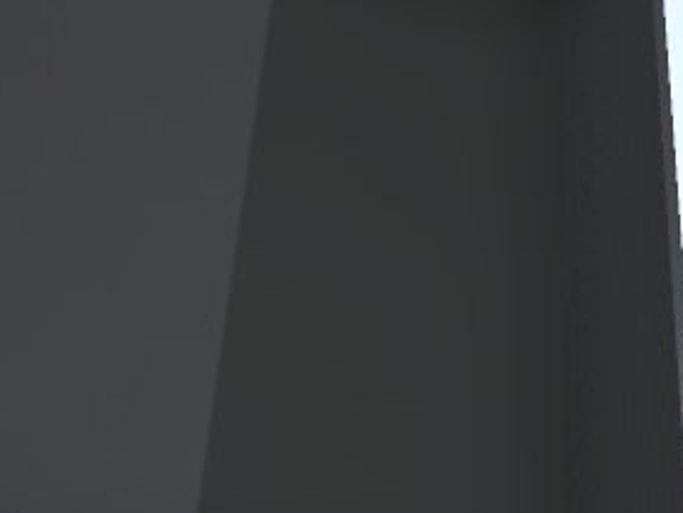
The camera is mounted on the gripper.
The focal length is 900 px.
Along the viewing direction, how far away is the bin at pixel 176,230?
a: 598 millimeters b: 308 millimeters
Answer: b
In this image, is pixel 208,218 over 700 millimeters away from the camera?
a: Yes b: No
Answer: b
Need depth of pixel 605,228 from the camera.
a: 331 millimeters b: 155 millimeters c: 1507 millimeters d: 706 millimeters
Answer: a
the depth at pixel 457,87?
a: 183 millimeters b: 91 millimeters c: 366 millimeters d: 733 millimeters
Answer: c
What's the distance to pixel 376,489 from the camera position?
a: 303 millimeters b: 503 millimeters
Answer: a
depth of pixel 65,117
a: 308 millimeters b: 639 millimeters c: 444 millimeters
Answer: a
